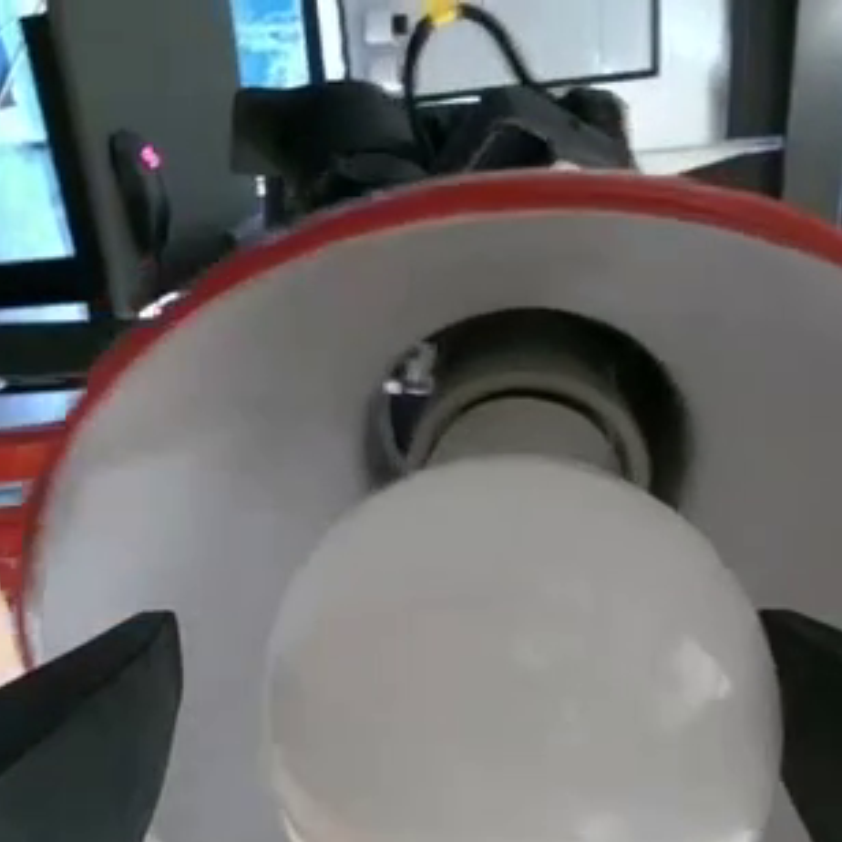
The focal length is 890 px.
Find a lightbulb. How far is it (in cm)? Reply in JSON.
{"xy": [526, 693], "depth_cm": 8.8}
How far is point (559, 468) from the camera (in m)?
0.099
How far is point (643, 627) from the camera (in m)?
0.088
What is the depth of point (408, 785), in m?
0.088
